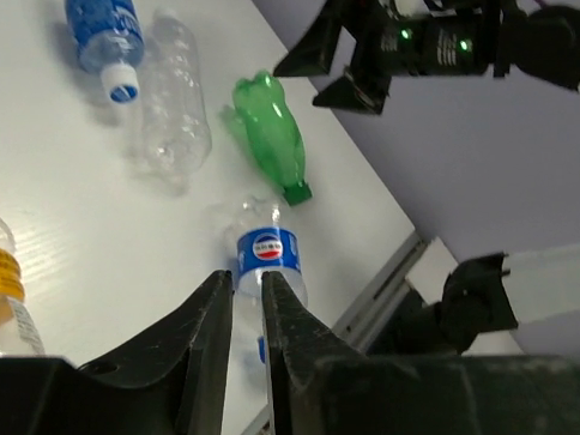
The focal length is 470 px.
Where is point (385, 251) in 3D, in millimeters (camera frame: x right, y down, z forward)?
(135, 49, 680)

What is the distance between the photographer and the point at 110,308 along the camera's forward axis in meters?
0.333

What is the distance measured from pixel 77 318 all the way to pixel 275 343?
0.272m

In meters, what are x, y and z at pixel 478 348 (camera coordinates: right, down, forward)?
(0.283, 0.197, 0.715)

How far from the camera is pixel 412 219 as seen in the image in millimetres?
837

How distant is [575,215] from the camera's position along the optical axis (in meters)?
0.717

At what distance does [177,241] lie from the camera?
1.348ft

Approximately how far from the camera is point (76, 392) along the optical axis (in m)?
0.038

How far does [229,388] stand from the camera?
370mm

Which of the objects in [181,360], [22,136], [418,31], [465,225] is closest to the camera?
[181,360]

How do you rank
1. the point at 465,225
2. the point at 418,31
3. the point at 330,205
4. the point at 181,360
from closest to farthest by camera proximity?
the point at 181,360 < the point at 418,31 < the point at 330,205 < the point at 465,225

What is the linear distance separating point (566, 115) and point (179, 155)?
22.34 inches

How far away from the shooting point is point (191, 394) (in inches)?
2.89

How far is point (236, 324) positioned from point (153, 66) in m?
0.260

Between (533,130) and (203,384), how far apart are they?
0.751 meters

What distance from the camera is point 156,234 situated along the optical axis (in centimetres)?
39.9

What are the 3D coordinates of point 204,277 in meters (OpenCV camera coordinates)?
(-0.076, 0.053, 0.412)

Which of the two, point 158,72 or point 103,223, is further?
point 158,72

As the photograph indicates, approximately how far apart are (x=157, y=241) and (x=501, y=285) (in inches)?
13.18

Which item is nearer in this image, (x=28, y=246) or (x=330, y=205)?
(x=28, y=246)

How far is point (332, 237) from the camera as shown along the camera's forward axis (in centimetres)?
59.6

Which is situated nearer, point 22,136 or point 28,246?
point 28,246
